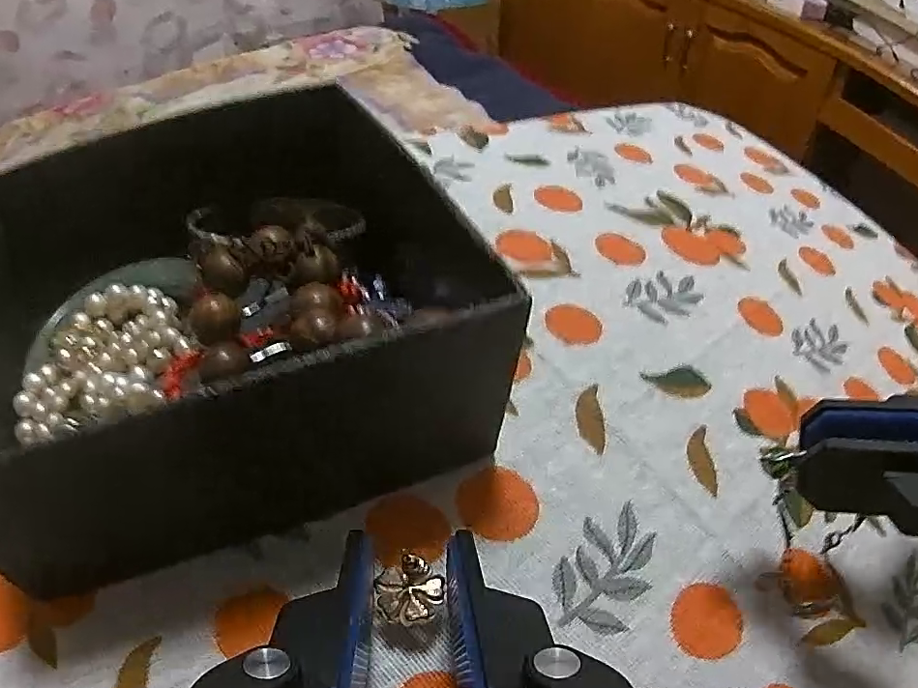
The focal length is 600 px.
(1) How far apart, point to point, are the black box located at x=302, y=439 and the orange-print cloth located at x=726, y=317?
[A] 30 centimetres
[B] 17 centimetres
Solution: [B]
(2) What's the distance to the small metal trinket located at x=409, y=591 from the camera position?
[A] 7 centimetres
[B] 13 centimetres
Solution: [B]
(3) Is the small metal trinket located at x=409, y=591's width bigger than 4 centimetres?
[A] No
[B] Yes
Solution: [A]
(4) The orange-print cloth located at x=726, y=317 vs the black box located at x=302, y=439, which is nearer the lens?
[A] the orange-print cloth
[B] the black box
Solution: [B]
